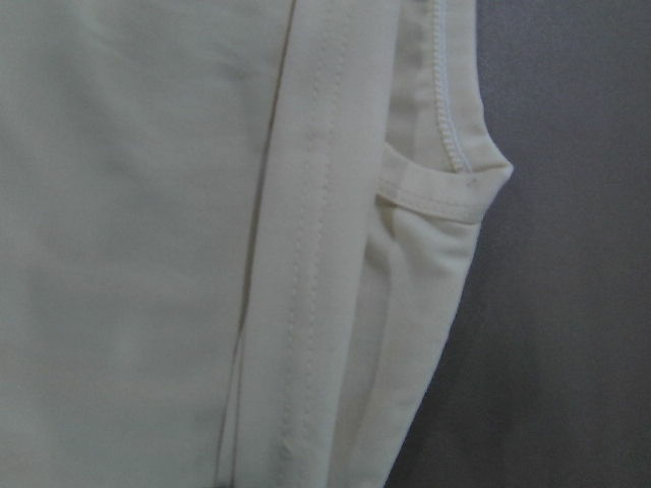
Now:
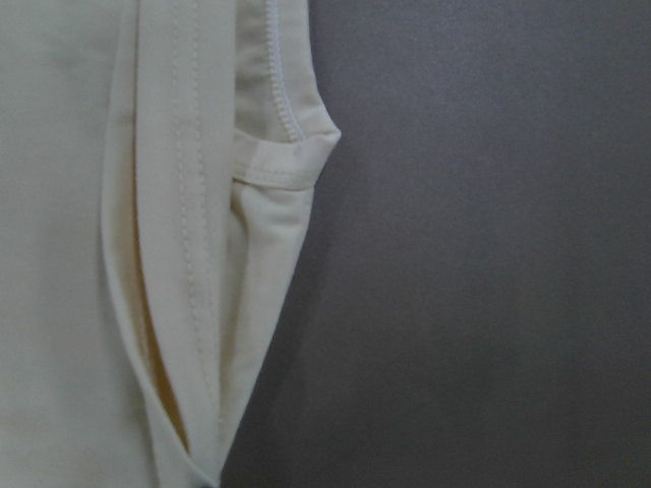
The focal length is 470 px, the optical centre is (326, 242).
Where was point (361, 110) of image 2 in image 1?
[535, 137]
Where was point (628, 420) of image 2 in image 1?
out of view
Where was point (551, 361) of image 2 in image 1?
out of view
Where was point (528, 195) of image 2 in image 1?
out of view
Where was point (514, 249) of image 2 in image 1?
out of view
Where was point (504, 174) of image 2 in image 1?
out of view
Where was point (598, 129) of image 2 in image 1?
out of view
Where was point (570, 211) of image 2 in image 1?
out of view
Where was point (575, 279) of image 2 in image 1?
out of view
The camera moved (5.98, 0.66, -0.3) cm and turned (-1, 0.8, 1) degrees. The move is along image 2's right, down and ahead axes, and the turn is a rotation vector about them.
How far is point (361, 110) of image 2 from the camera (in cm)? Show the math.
Same point in image 1: (535, 137)
Lens distortion: small
With the camera's turn undone = (535, 137) rotated by (1, -0.8, -1) degrees = (526, 125)
Disparity in x = 526 − 361 = 165 px
Pixels from centre = 526 − 326 = 200 px
Depth = (focal length × move right − pixels from centre × move ahead) ÷ disparity = (470 × 5.98 − 200 × (-0.3)) ÷ 165 = (2810.6 − (-60)) ÷ 165 = 2870.6 ÷ 165 = 17.4 cm
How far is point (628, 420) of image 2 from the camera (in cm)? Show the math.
Same point in image 1: out of view, so can't triangulate
Depth by eye ≈ 16.9 cm
